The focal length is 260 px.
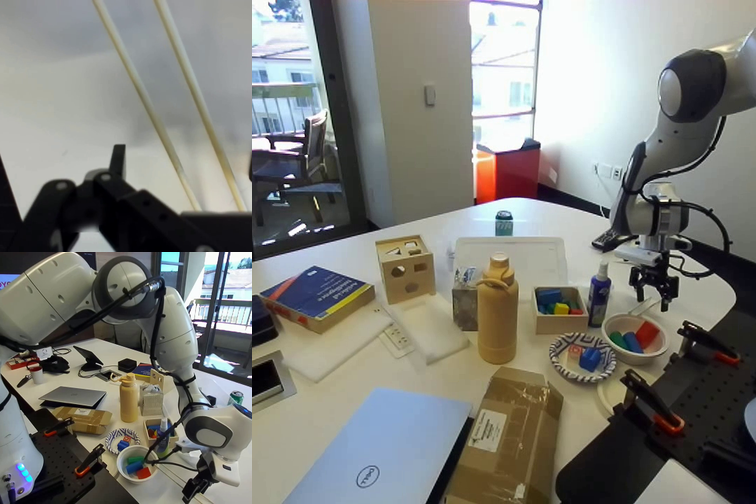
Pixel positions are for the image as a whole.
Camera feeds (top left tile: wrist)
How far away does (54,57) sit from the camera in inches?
7.43

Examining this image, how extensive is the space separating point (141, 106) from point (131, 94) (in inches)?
0.42

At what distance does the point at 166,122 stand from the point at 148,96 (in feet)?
0.072

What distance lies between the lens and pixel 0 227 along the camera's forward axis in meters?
1.351

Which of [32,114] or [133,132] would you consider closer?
[133,132]

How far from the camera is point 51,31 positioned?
0.184 meters

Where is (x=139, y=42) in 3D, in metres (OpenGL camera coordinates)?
(0.009, 0.055, -0.168)

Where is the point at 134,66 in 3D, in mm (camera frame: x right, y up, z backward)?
(6, 40, -173)

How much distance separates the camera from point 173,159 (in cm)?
18.1

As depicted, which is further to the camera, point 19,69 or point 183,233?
point 19,69

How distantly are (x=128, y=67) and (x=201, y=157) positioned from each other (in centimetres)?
7.9

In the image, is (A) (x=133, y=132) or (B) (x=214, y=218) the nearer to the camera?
(B) (x=214, y=218)

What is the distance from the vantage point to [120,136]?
0.189 meters

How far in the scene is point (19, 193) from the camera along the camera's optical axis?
0.759 ft

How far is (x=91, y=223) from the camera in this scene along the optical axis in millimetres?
117

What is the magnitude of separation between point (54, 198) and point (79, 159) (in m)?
0.102

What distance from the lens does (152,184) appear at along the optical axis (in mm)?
191

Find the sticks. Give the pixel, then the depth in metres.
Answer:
[199,98], 0.165 metres
